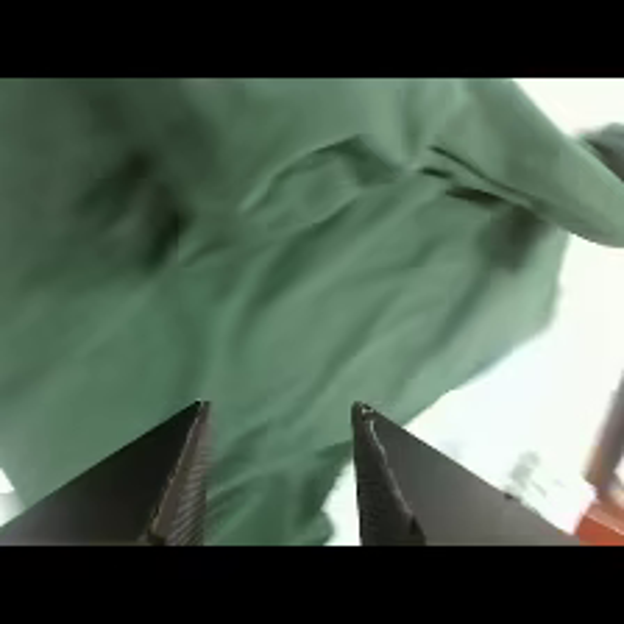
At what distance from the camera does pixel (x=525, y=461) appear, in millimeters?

Roughly 873 mm.

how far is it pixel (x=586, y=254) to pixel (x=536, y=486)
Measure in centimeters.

Approximately 37.9 cm.

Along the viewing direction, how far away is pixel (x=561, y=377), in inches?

Roughly 33.5 in.

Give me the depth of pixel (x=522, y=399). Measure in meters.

Estimated at 0.776 m.

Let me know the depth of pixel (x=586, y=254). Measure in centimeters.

Roughly 74.4 cm.

